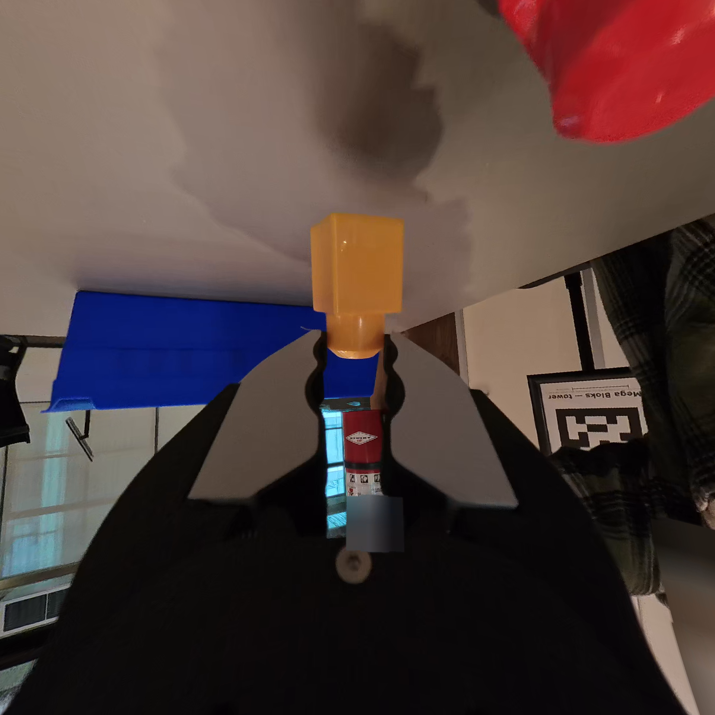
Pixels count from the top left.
Input: is point [651, 607] more distant from the lens than point [289, 368]
a: Yes
b: No
Output: a
Input: Quick sanity check: point [273, 298] more than 20 centimetres out from the camera?
a: No
b: Yes
Output: b
Input: Camera distance of point [349, 251]?
a: 12 centimetres
b: 6 centimetres
c: 3 centimetres
d: 2 centimetres
Output: a
